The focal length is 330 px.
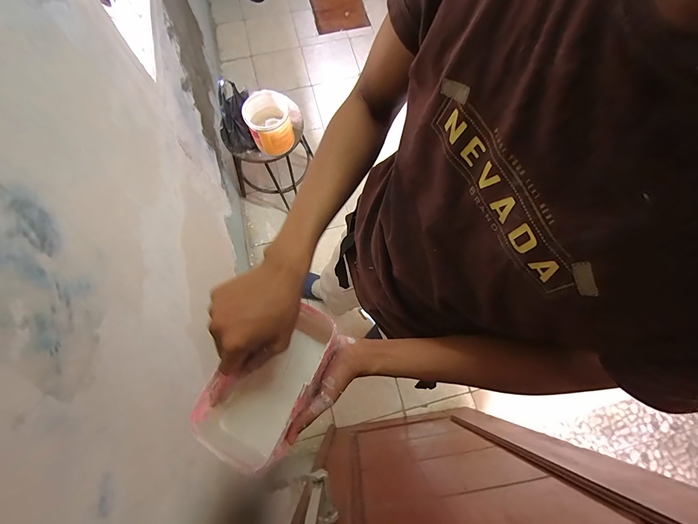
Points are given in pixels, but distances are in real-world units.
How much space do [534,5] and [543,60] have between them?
3.0 centimetres

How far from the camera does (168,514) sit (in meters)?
0.576

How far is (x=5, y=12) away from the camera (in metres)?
0.488

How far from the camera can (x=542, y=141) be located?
197mm

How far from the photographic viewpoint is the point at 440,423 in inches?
45.81

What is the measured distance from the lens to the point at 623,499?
45.1 centimetres

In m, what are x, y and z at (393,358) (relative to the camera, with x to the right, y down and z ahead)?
(0.057, 0.122, 0.419)

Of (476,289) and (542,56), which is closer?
(542,56)

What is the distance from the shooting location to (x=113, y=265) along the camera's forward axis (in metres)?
0.585

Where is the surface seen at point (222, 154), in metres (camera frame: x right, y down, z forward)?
(-0.586, -0.497, 1.527)

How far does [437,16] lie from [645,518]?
598 mm

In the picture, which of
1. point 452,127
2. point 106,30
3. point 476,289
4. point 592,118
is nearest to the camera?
point 592,118

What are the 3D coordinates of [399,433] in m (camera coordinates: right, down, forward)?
(0.173, 0.585, 1.121)

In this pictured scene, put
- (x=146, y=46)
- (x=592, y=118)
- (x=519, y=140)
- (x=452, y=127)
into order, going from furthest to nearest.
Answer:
1. (x=146, y=46)
2. (x=452, y=127)
3. (x=519, y=140)
4. (x=592, y=118)

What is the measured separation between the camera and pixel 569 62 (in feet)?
0.551

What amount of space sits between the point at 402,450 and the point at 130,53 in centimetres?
128.5

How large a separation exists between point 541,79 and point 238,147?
47.51 inches

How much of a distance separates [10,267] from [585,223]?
58.4cm

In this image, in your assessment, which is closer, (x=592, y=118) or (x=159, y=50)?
(x=592, y=118)

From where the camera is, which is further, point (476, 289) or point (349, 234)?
point (349, 234)

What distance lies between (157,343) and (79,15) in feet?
2.242

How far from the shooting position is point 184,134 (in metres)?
1.064

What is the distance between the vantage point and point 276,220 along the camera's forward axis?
5.724 feet
